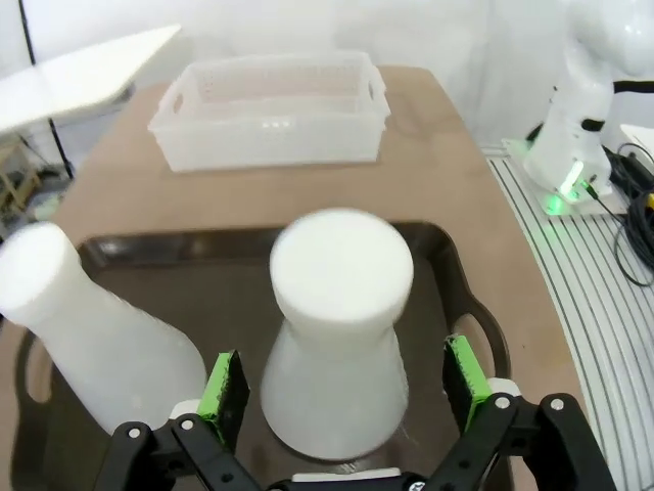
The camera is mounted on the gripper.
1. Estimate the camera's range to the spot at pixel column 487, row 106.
approx. 147.3 centimeters
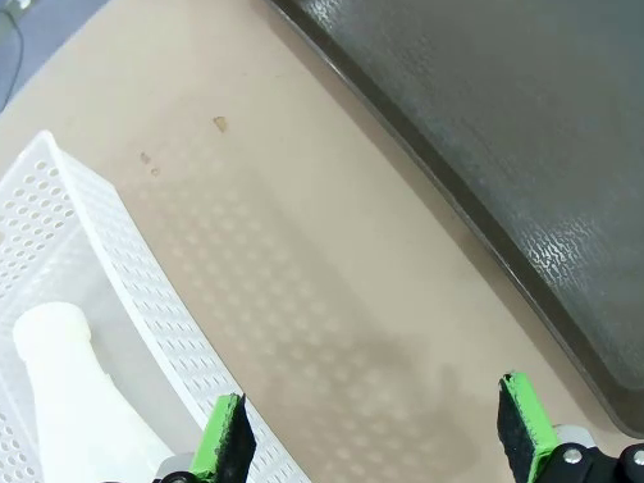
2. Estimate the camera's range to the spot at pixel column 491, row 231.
approx. 23.2 centimeters
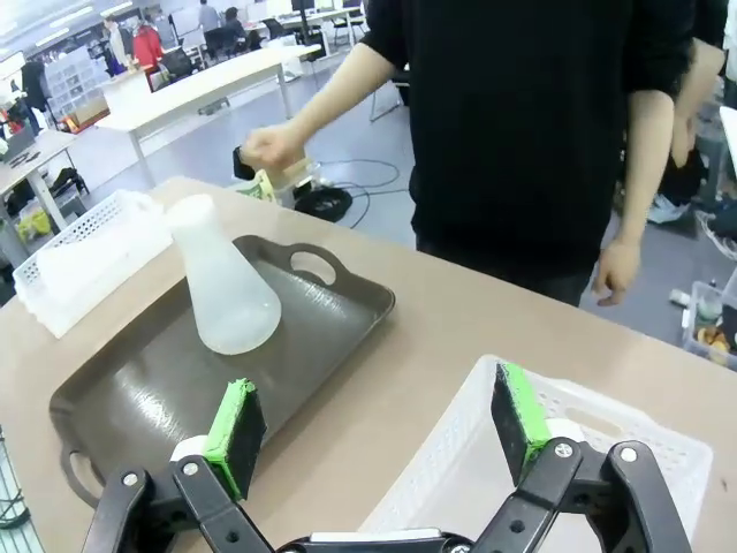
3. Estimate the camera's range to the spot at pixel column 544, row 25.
approx. 36.6 centimeters
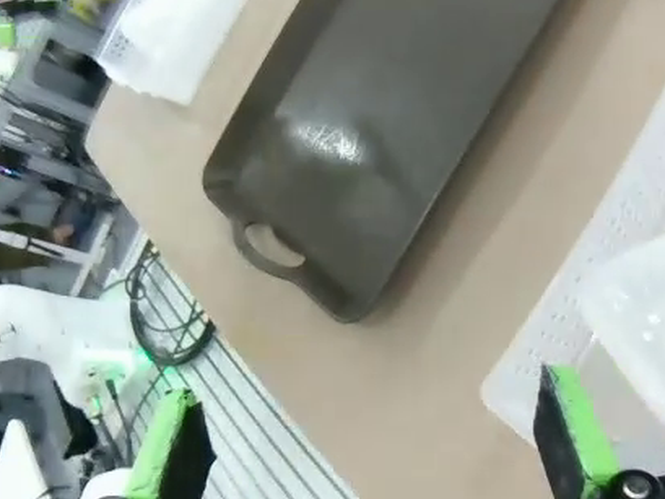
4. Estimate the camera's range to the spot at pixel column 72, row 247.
approx. 289.3 centimeters
